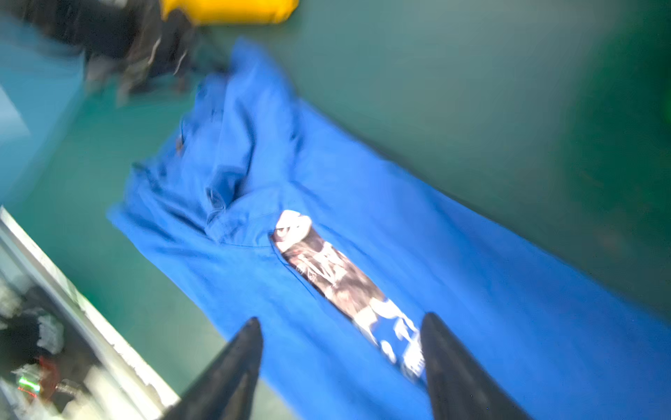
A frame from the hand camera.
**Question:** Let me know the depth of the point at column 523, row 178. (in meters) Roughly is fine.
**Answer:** Its depth is about 0.23 m.

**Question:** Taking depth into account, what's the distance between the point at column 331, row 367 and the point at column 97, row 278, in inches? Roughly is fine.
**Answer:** Looks like 14 in.

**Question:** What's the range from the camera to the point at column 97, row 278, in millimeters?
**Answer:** Roughly 330 mm from the viewpoint.

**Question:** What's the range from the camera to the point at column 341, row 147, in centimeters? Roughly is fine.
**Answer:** 28 cm from the camera.

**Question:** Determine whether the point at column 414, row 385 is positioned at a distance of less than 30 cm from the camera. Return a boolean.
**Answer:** True

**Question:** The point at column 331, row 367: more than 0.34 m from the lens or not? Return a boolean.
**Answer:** False

